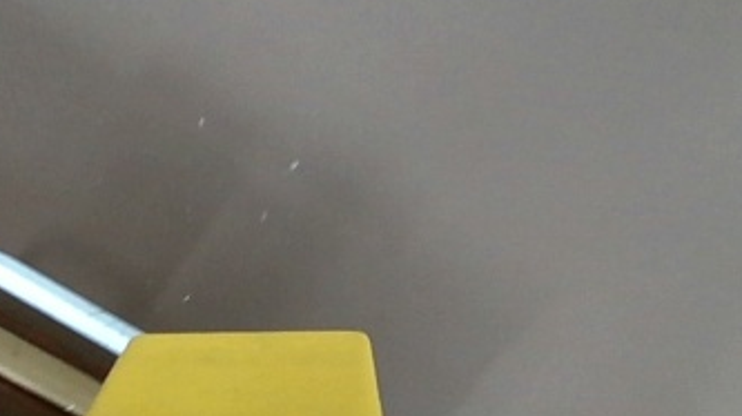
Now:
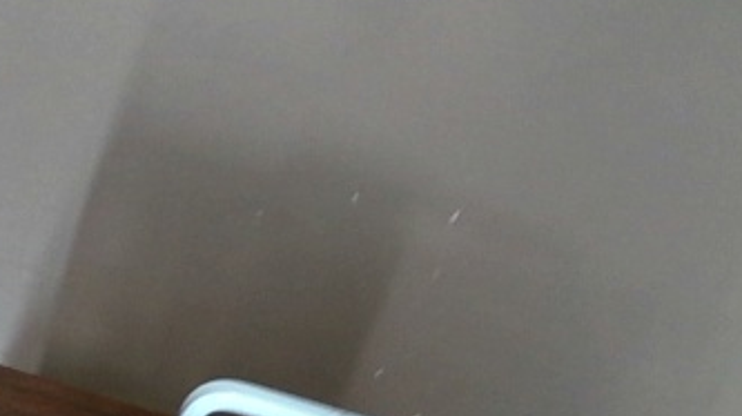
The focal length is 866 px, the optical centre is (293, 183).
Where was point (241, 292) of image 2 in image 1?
[69, 186]
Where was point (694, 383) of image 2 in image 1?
[485, 382]
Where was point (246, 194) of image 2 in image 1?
[95, 91]
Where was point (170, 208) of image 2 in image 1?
[16, 84]
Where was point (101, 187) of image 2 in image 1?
out of view
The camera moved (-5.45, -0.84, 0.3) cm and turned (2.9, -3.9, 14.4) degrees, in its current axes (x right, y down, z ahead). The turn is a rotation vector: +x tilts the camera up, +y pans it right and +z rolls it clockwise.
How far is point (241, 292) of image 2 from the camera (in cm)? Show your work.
In image 1: (69, 186)
Lens distortion: small
Corrected for the turn = (69, 186) rotated by (-2.9, 3.9, -14.4) degrees = (143, 277)
Disparity in x = 143 − 241 = -98 px
Pixels from centre = 143 − 293 = -150 px
Depth = (focal length × move right − pixels from centre × move ahead) / disparity = (866 × (-5.45) − (-150) × 0.3) / (-98) = (-4719.7 − (-45)) / (-98) = -4674.7 / (-98) = 47.7 cm
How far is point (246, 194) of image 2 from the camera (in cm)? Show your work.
In image 1: (95, 91)
Lens distortion: small
Corrected for the turn = (95, 91) rotated by (-2.9, 3.9, -14.4) degrees = (145, 180)
Disparity in x = 145 − 246 = -101 px
Pixels from centre = 145 − 293 = -148 px
Depth = (focal length × move right − pixels from centre × move ahead) / disparity = (866 × (-5.45) − (-148) × 0.3) / (-101) = (-4719.7 − (-44.4)) / (-101) = -4675.3 / (-101) = 46.3 cm
